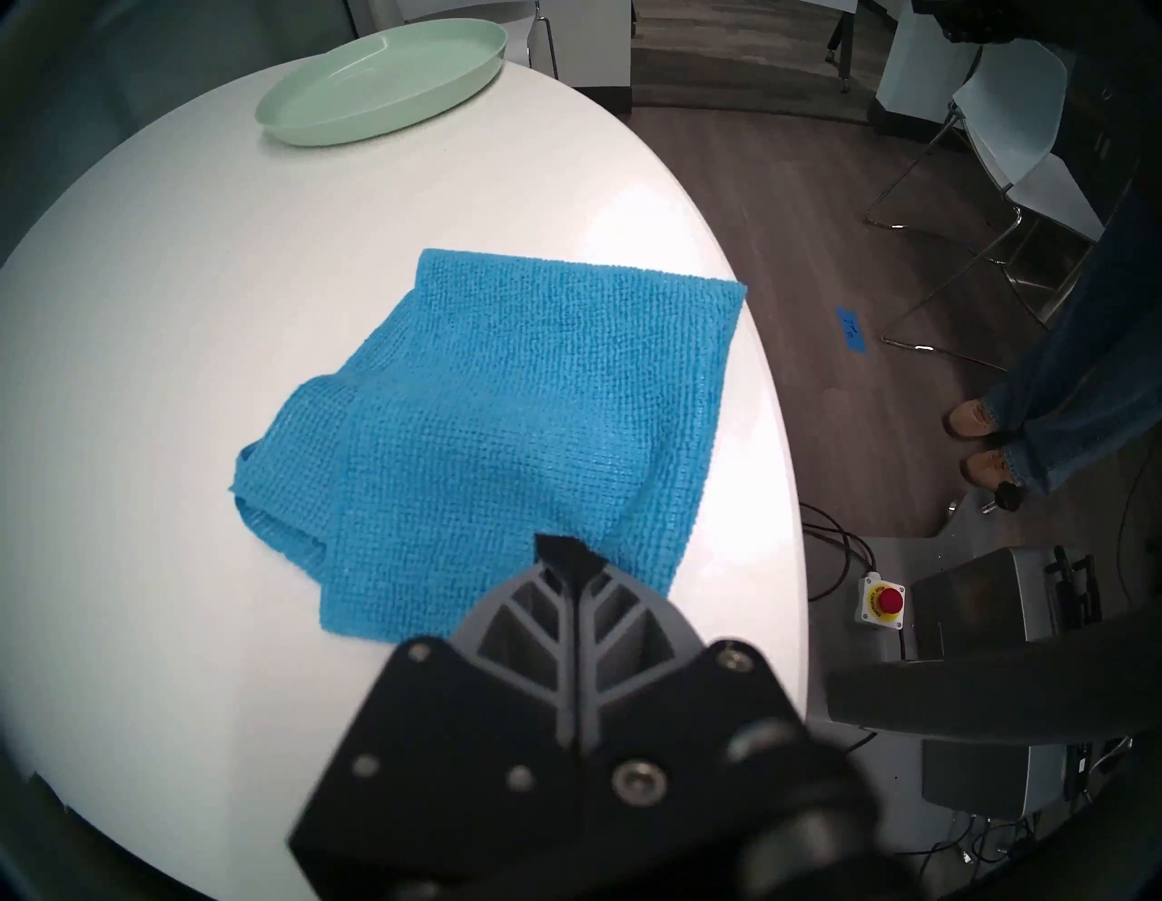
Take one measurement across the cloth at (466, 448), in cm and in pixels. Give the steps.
True size ≈ 12.7 cm
Edge pixels: (272, 423), (704, 480)
Size in pixels = √((704 − 272)² + (480 − 423)²) = 436 px
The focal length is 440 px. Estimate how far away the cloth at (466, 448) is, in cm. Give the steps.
Distance = focal length × true size / size in pixels = 440 × 12.7 / 436 = 12.8 cm
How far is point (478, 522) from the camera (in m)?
0.122
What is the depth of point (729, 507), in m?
0.128
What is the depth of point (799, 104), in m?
1.663
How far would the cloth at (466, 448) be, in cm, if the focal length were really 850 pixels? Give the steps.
Distance = focal length × true size / size in pixels = 850 × 12.7 / 436 = 24.8 cm
